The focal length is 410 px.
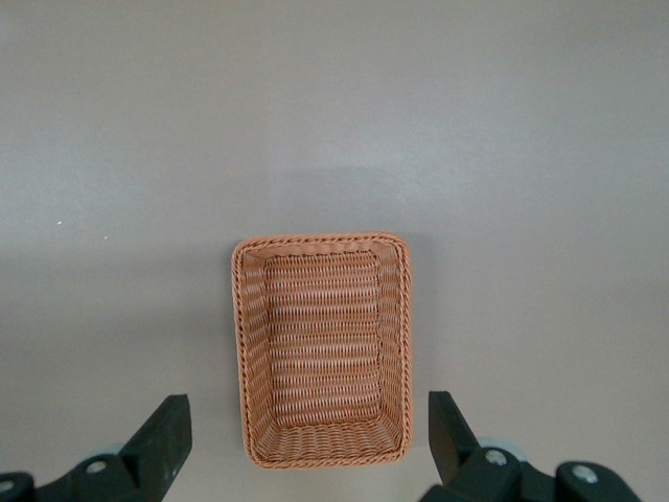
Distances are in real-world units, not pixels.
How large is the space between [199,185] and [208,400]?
334 mm

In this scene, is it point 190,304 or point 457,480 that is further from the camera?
point 190,304

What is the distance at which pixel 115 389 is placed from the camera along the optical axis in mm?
633

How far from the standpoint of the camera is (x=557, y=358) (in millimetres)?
635

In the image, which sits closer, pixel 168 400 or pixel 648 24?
pixel 168 400

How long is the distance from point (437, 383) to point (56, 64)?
741mm

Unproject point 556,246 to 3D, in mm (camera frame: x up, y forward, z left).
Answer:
(10, 614, -335)

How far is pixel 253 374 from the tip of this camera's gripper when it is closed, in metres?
0.451

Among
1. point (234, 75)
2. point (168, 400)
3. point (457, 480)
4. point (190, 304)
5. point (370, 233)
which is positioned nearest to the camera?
point (457, 480)

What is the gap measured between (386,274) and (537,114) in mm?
325

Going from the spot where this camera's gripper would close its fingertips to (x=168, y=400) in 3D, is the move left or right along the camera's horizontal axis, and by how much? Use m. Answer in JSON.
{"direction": "left", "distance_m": 0.048}

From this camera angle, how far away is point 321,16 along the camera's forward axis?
573 millimetres

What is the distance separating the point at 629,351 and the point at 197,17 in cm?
82.9

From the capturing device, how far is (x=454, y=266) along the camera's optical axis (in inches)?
24.27

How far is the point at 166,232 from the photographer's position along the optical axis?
0.606 meters

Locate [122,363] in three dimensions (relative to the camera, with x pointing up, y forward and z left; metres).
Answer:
(-0.173, 0.628, 0.335)

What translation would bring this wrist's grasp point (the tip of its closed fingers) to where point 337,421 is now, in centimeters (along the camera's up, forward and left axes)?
(-20.8, 47.4, -1.1)

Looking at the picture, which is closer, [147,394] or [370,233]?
[370,233]

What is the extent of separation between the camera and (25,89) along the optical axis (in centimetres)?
58.1

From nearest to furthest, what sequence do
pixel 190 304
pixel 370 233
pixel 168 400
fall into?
1. pixel 168 400
2. pixel 370 233
3. pixel 190 304

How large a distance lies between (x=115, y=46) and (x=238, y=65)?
0.587ft

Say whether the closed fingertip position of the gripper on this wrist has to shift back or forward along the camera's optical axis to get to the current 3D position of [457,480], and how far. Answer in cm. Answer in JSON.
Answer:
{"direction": "back", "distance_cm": 6.8}

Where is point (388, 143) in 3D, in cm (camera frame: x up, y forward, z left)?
(16.0, 59.4, -7.5)

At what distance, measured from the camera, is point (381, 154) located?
596 millimetres

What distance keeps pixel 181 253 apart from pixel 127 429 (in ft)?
0.982

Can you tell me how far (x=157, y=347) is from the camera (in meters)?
0.626

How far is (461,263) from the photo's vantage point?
61.6 centimetres
